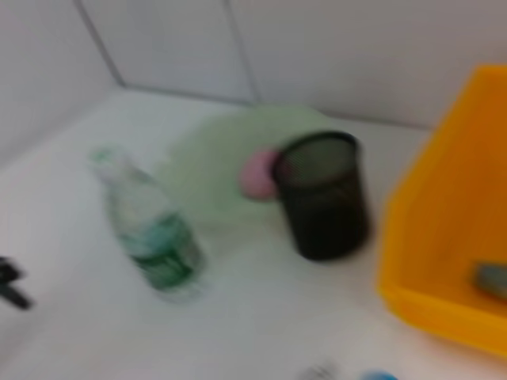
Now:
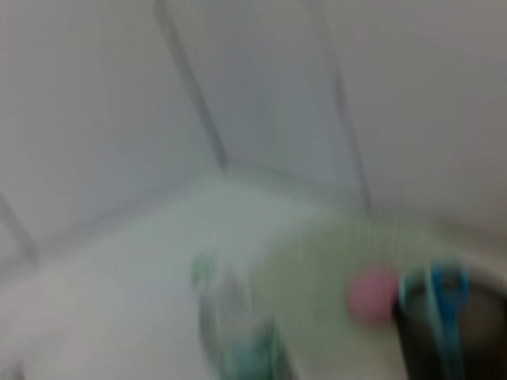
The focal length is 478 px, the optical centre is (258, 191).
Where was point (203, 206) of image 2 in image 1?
[90, 147]
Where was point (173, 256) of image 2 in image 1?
[68, 196]
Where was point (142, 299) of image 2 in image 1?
[45, 237]
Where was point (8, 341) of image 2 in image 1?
out of view
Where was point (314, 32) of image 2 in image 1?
out of view
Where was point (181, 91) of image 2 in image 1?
[46, 37]
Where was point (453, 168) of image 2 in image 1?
[305, 70]
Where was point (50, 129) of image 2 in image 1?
out of view
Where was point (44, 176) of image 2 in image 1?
out of view
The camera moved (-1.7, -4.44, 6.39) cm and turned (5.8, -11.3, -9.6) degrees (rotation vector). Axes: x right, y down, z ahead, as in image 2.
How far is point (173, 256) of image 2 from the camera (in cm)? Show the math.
Match in image 1: (68, 196)
Lens distortion: small
Without the rotation = (68, 196) rotated by (-5.8, 11.3, 9.6) degrees = (167, 220)
Disparity in y = 220 − 256 = -36 px
Pixels from centre = 220 − 191 = 29 px
Depth = (focal length × move down − pixels from centre × move ahead) ÷ disparity = (478 × (-4.44) − 29 × 6.39) ÷ (-36) = (-2122.32 − 185.31) ÷ (-36) = -2307.63 ÷ (-36) = 64.1 cm
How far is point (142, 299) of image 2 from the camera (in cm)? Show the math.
Match in image 1: (45, 237)
Lens distortion: small
Without the rotation = (45, 237) rotated by (-5.8, 11.3, 9.6) degrees = (140, 255)
Disparity in y = 255 − 299 = -44 px
Pixels from centre = 255 − 191 = 64 px
Depth = (focal length × move down − pixels from centre × move ahead) ÷ disparity = (478 × (-4.44) − 64 × 6.39) ÷ (-44) = (-2122.32 − 408.96) ÷ (-44) = -2531.28 ÷ (-44) = 57.5 cm
